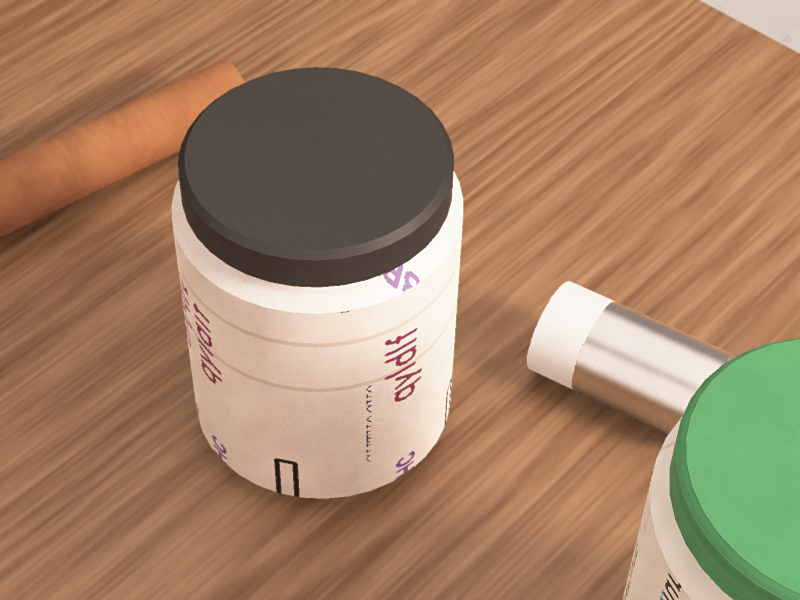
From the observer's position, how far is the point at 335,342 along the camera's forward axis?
0.451 metres

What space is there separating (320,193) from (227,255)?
0.031m

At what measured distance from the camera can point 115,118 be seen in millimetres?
596

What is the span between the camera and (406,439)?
19.77 inches

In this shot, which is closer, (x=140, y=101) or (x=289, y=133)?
(x=289, y=133)

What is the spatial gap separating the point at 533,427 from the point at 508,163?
5.01 inches

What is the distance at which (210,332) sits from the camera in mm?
468

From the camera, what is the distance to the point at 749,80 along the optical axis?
0.655 m

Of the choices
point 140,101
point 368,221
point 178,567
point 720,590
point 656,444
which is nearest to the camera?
point 720,590

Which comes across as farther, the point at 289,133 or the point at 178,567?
the point at 178,567

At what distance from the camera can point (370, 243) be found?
43.2 cm

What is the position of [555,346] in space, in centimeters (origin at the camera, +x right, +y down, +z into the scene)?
(5.1, 1.5, 52.8)

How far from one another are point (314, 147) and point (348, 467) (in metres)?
0.105

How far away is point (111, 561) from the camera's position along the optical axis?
19.67 inches

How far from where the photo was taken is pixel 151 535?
19.93 inches

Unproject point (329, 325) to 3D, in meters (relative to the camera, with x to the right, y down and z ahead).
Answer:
(-0.020, 0.007, 0.445)

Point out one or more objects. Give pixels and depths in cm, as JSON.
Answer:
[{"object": "battery", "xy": [620, 356], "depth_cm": 51.9}]

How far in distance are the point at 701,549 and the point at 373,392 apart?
14.2 centimetres
